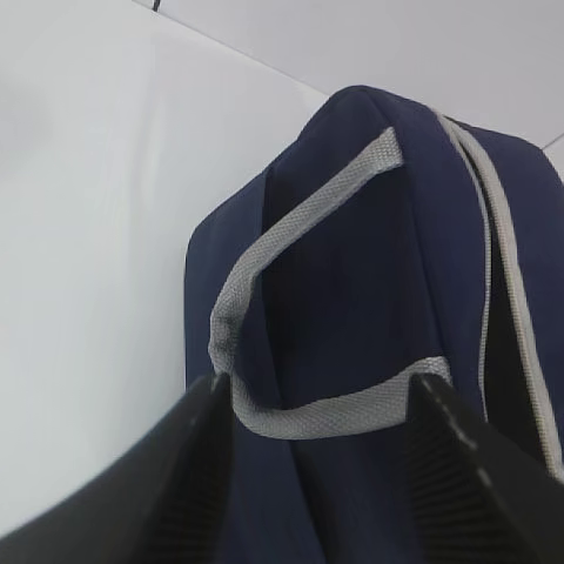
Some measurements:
### Shift the hand to face the bag located at column 408, row 243: how much over and up or down? Report lengths in centimetres. Leave out the unit. Use signs: + is right and up.
+3.5, +0.2

### how far forward must the claw go to be level with the grey strap handle located at column 376, row 408
Report lengths in centimetres. Leave out the unit.
8.4

### hmm, the grey strap handle located at column 376, row 408... left of my hand or right?
right

### At what distance from the camera does the bag located at column 408, row 243 appear? Report lengths in centimetres. Leave out the unit.
22.7

